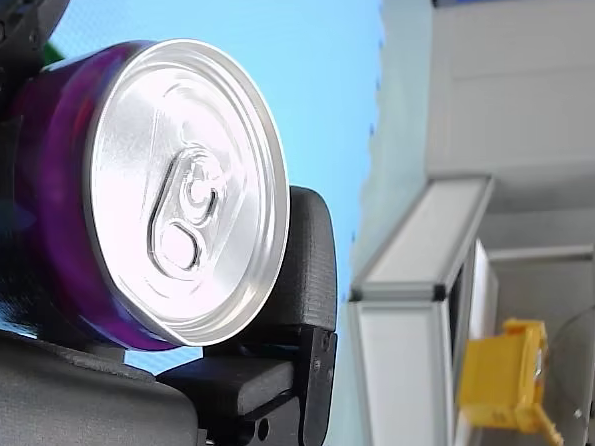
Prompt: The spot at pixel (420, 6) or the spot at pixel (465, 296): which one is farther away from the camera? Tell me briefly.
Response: The spot at pixel (420, 6) is further.

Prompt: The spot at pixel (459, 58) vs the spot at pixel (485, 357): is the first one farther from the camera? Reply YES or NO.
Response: YES.

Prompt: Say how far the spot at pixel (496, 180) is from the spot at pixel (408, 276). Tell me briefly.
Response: Approximately 0.59 meters.

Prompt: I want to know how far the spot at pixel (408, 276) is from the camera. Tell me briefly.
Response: It's about 1.49 meters away.

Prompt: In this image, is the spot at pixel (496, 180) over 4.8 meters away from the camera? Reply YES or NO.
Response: NO.

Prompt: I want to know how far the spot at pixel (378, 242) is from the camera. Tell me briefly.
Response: 1.67 meters or so.

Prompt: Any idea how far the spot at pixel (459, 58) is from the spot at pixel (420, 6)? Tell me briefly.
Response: Looks like 0.19 meters.

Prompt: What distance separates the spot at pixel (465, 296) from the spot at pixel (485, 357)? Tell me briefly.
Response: That's roughly 0.16 meters.

